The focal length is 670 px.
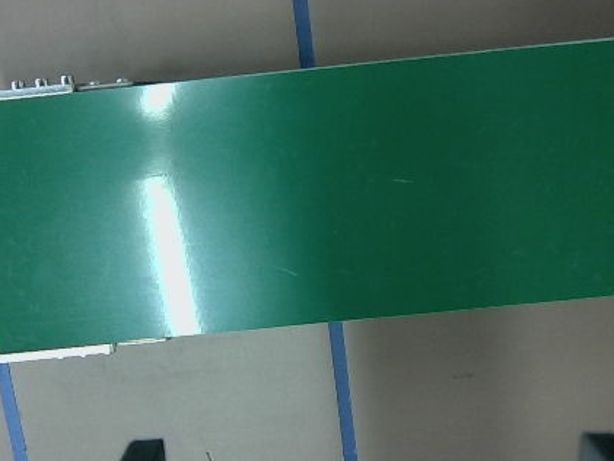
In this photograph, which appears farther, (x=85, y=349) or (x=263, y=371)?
(x=263, y=371)

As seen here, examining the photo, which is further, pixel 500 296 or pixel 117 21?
pixel 117 21

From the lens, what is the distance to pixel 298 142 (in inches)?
15.39

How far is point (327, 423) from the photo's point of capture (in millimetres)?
500

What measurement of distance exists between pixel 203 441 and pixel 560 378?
26.4 centimetres

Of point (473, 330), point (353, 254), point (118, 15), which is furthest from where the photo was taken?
point (473, 330)

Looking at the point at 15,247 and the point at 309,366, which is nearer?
the point at 15,247

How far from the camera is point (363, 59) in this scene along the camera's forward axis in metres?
0.45

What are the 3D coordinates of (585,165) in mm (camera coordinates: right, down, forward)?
(163, -38, 391)

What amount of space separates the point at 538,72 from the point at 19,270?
0.33 metres

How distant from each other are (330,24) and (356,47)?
0.02 meters

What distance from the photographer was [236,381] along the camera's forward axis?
49.4cm

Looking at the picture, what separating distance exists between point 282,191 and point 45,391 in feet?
0.81

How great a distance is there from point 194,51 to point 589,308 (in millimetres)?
328

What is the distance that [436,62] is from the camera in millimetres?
380

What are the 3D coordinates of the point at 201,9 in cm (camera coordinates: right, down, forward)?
(-6.9, -14.6, 44.1)

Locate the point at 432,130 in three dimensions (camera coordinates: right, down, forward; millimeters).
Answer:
(73, -58, 389)

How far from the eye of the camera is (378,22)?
441 mm

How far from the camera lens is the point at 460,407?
19.50 inches

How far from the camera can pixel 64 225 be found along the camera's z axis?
1.323ft

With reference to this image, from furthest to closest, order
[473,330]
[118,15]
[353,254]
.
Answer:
[473,330] > [118,15] > [353,254]

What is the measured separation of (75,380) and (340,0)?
32.7 centimetres

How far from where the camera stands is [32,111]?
0.39 meters
